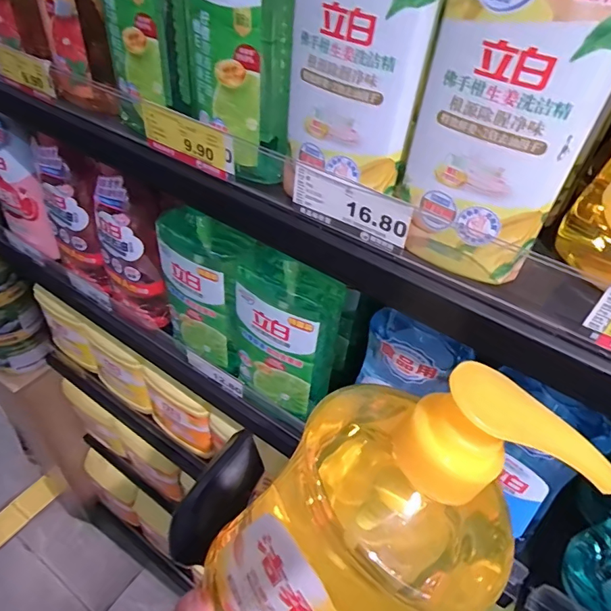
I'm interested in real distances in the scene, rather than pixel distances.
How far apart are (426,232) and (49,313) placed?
0.861m

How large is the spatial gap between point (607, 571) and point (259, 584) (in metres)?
0.343

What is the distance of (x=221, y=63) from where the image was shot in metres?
0.321

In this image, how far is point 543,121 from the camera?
23.3cm

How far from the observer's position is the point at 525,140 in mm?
242

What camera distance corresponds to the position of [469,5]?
0.741 ft

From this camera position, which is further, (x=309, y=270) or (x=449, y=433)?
(x=309, y=270)

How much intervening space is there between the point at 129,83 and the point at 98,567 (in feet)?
4.742

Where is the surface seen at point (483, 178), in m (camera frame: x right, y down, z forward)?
(0.104, -0.074, 0.264)

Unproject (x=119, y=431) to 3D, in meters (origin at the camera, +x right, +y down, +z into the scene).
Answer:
(-0.415, 0.281, 1.013)

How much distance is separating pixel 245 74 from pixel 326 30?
0.076 metres

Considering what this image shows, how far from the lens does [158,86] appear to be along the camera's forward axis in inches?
14.80

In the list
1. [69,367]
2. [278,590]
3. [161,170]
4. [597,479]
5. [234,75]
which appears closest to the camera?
[597,479]

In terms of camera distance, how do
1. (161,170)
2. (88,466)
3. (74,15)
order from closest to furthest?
1. (74,15)
2. (161,170)
3. (88,466)

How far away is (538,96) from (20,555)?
5.600 feet

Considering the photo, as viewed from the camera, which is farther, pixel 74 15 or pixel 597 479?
pixel 74 15

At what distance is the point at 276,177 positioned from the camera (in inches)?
14.24

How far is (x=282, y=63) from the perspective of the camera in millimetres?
306

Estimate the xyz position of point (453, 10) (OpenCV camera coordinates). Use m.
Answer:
(0.076, -0.151, 0.233)

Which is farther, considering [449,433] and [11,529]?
[11,529]

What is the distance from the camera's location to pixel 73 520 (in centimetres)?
143.4

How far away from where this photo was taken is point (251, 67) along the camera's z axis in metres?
0.316

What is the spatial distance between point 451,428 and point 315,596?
0.336 feet
